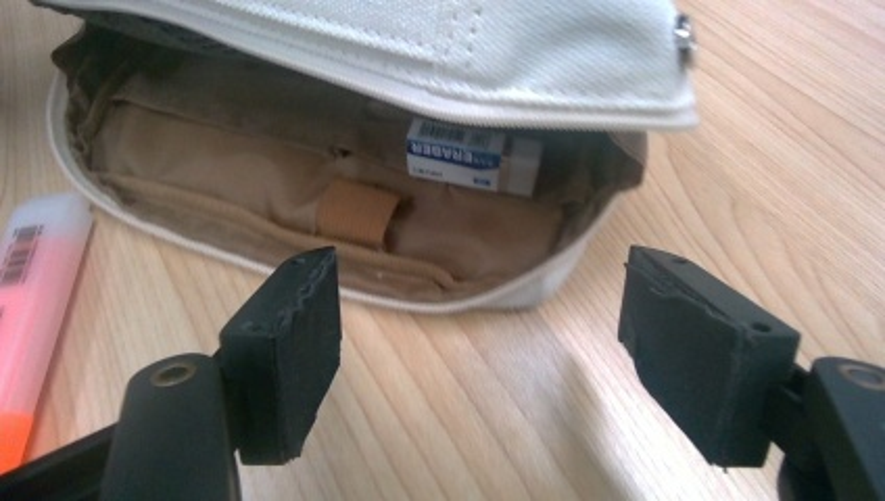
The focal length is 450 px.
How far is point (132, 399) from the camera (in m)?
0.06
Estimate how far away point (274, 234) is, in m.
0.16
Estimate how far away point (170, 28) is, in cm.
13.9
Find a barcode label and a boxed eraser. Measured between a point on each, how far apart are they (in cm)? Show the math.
Barcode label: at (26, 234), depth ≈ 16.5 cm
Boxed eraser: at (470, 157), depth ≈ 14.7 cm
Difference in the image plane ≈ 16.4 cm
Depth difference = 16.5 - 14.7 = 1.8 cm
Straight-line distance = sqrt(difference in the image plane^2 + depth difference^2) = sqrt(16.4^2 + 1.8^2) = 16.5 cm
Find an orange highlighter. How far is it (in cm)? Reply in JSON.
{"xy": [51, 222], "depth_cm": 16.6}
